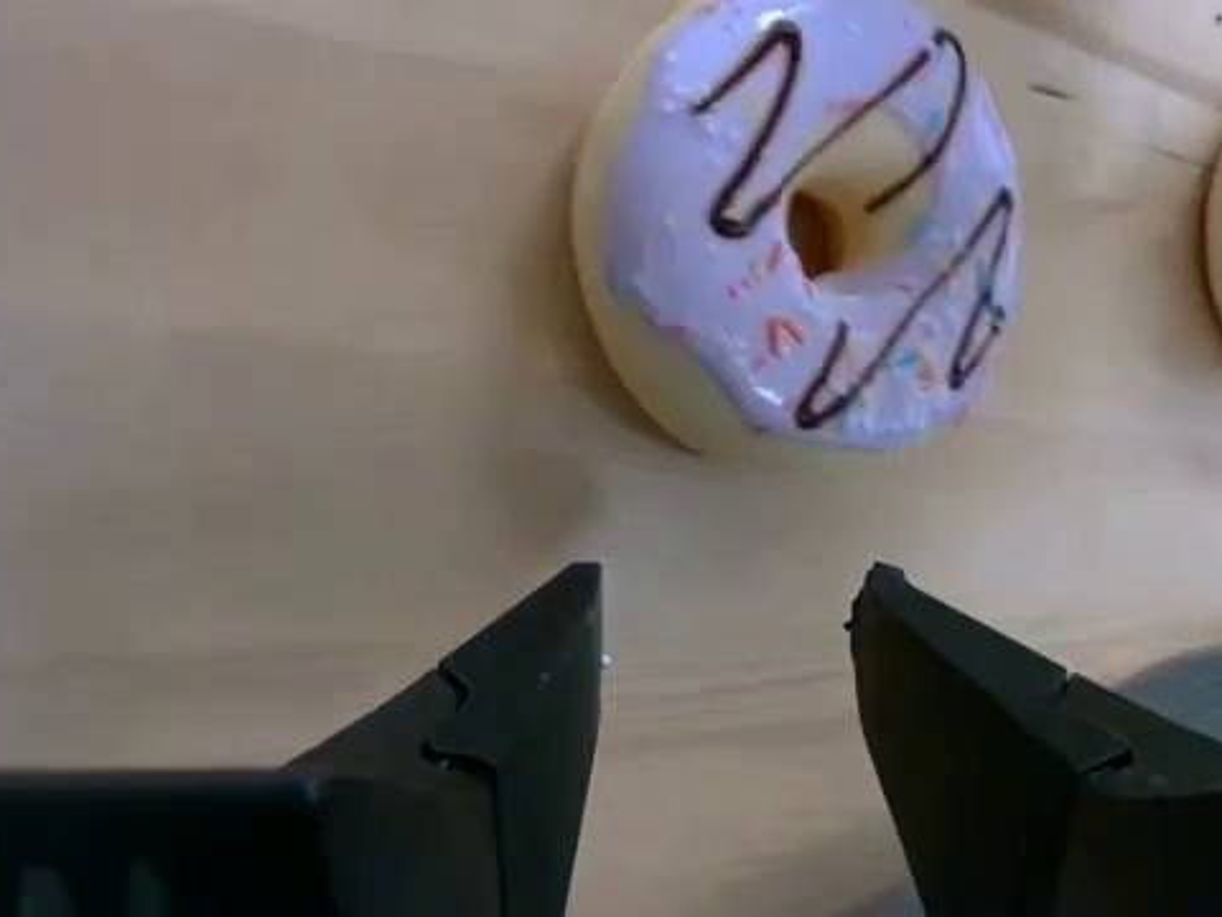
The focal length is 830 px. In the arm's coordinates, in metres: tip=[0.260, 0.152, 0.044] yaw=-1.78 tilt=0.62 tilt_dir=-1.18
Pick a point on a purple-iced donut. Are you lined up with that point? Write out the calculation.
Purple-iced donut: at (810, 215)
Where the gripper would land, going straight down: (624, 578)
Error right in the picture ≈ 0.034 m
Error up in the picture ≈ 0.063 m
Picture right, in the arm's axes = (cos(yaw), sin(yaw)) = (cos(-1.78), sin(-1.78)) = (-0.208, -0.978)
Picture up, in the arm's axes = (-sin(yaw), cos(yaw)) = (0.978, -0.208)
Move = error right × picture right + error up × picture up = 0.034 × (-0.208, -0.978) + 0.063 × (0.978, -0.208) = (0.055, -0.046) m
New position = tip + move = (0.260, 0.152) + (0.055, -0.046) = (0.315, 0.106) m
Length of the move = √(0.055² + (-0.046)²) = 0.072 m
Lined up (within 0.02 m)? 0.072 ≥ 0.02, so no
